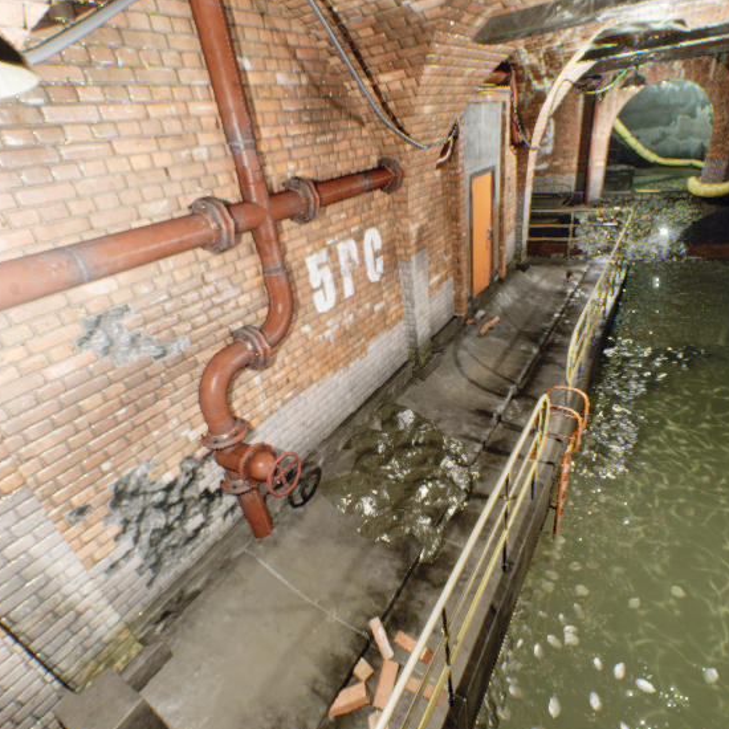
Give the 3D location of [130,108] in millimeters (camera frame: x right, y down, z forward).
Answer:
(-1442, -1579, 2797)

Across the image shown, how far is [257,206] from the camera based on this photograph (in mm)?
3484

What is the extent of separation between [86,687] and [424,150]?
5768 mm

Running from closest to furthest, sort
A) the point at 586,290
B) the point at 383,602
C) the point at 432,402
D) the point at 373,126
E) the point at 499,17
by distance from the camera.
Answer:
the point at 383,602
the point at 499,17
the point at 373,126
the point at 432,402
the point at 586,290

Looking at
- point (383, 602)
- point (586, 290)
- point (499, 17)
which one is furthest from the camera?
point (586, 290)

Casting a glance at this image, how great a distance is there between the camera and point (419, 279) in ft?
19.4

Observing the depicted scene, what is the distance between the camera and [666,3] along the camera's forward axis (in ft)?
11.6

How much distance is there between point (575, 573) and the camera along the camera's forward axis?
8335mm

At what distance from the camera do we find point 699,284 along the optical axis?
14227 millimetres

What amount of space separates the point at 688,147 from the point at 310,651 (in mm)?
27571

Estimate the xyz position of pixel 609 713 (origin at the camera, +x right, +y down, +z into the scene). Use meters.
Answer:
(4.04, 5.77, 6.49)

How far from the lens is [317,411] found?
15.7 feet

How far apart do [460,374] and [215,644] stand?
4.80 m

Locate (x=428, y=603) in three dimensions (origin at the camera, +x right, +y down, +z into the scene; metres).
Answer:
(0.59, 2.17, 3.69)

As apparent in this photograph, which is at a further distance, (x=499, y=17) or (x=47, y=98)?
(x=499, y=17)

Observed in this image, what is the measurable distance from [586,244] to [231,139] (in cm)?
1567

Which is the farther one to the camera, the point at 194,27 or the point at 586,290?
the point at 586,290

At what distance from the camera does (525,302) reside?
9.01 m

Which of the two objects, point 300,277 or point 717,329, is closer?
point 300,277

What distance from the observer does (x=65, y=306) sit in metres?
2.63

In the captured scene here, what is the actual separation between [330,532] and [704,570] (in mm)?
9191

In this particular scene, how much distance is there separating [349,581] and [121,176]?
12.0ft

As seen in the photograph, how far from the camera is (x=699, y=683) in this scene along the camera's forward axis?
22.5ft
